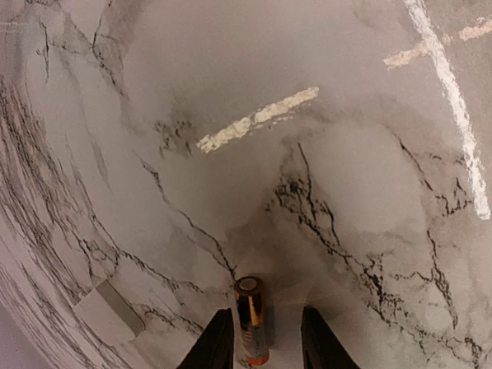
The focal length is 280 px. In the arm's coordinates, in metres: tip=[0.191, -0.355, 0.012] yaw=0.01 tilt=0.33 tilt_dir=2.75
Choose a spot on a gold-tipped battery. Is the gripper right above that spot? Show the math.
Gold-tipped battery: pixel (249, 290)
Where the gripper would land: (267, 321)
Error right in the image ~ -0.006 m
Error up in the image ~ 0.015 m
Image right, in the arm's axes = (cos(yaw), sin(yaw)) = (cos(0.01), sin(0.01)) = (1.000, 0.010)
Image up, in the arm's axes = (-sin(yaw), cos(yaw)) = (-0.010, 1.000)
Move = error right * image right + error up * image up = -0.006 * (1.000, 0.010) + 0.015 * (-0.010, 1.000) = (-0.006, 0.015) m
Goal = tip + move = (0.191, -0.355) + (-0.006, 0.015) = (0.185, -0.340) m
Distance to move = sqrt((-0.006)**2 + 0.015**2) = 0.016 m
Lined up (within 0.02 m)? 0.016 < 0.02, so yes
